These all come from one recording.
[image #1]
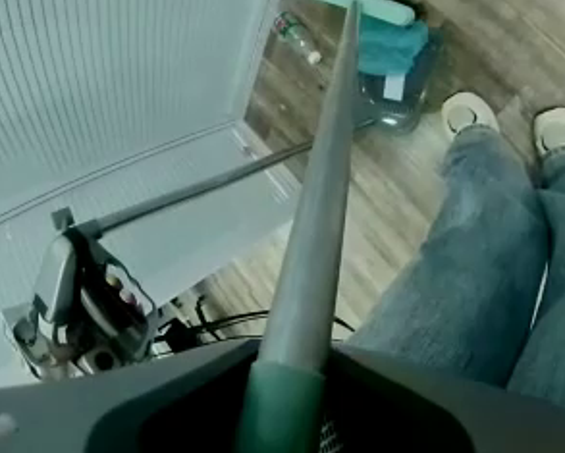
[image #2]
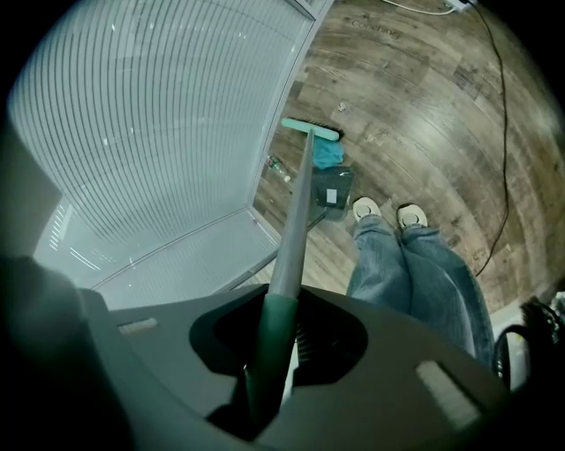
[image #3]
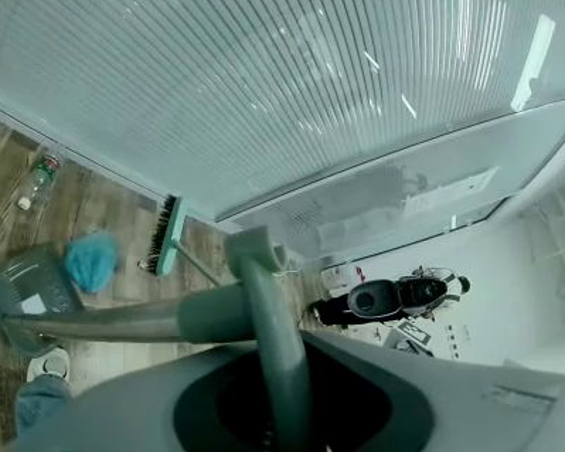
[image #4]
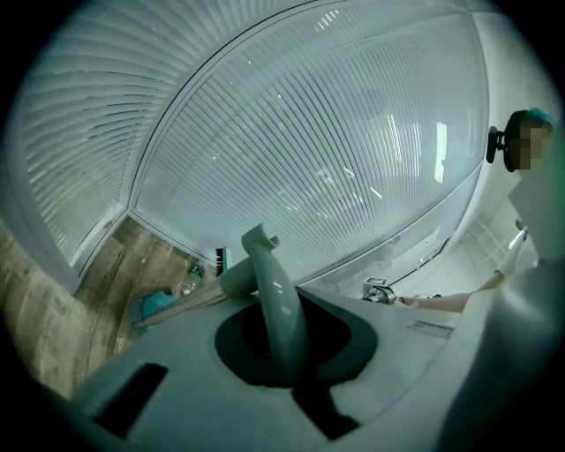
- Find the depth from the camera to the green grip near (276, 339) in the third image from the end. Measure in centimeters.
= 6.5
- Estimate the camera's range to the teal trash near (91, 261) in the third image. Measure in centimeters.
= 49.8
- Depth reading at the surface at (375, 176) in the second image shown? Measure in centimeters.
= 46.5
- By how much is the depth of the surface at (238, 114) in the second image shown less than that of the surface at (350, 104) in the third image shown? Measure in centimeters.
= 13.2
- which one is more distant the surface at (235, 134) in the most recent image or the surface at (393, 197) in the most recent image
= surface at (393, 197) in the most recent image
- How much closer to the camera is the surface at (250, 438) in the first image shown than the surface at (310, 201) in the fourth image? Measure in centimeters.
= 51.6
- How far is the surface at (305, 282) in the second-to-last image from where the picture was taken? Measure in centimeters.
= 217.5
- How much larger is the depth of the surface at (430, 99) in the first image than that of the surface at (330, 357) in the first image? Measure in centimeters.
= 49.1
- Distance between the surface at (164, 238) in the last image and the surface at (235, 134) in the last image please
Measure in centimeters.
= 63.8
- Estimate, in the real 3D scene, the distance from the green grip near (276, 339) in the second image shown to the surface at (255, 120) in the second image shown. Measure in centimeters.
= 78.7
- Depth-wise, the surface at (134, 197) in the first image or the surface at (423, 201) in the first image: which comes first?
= surface at (423, 201) in the first image
